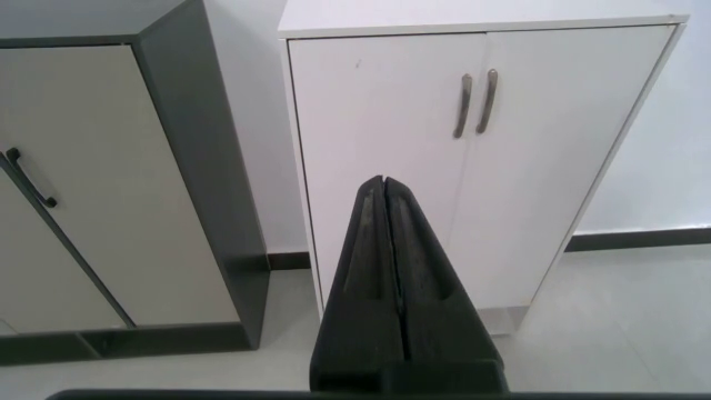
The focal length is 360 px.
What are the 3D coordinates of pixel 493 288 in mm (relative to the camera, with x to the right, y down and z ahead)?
(293, 174, 758)

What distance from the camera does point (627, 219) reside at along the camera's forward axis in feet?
3.380

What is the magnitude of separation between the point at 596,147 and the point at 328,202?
0.412 metres

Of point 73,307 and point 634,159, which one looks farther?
point 634,159

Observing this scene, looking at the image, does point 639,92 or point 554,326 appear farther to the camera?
point 554,326

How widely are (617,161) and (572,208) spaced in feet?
1.314

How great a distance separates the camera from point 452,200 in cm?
58.9

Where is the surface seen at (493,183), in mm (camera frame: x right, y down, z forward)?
(220, -33, 571)

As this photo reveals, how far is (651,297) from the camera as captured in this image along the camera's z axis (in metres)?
0.948

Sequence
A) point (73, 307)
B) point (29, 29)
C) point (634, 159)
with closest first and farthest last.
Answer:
point (29, 29) → point (73, 307) → point (634, 159)

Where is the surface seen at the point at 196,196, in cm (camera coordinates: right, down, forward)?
(-24.6, -1.4, 56.4)

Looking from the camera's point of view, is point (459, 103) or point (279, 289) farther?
point (279, 289)

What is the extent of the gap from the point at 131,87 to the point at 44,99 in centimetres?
11.1

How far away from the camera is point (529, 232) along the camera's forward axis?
64.9 cm

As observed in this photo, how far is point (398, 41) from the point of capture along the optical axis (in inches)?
16.73

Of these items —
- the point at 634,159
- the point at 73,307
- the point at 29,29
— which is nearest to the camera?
the point at 29,29

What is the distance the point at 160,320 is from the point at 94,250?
0.219 m

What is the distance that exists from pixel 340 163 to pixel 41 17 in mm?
434

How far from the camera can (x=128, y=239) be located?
1.981 feet

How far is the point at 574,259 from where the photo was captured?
1.026 metres

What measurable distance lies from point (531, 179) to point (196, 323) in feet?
2.328

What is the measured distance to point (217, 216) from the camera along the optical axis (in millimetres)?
648

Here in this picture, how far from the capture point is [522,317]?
0.823 metres
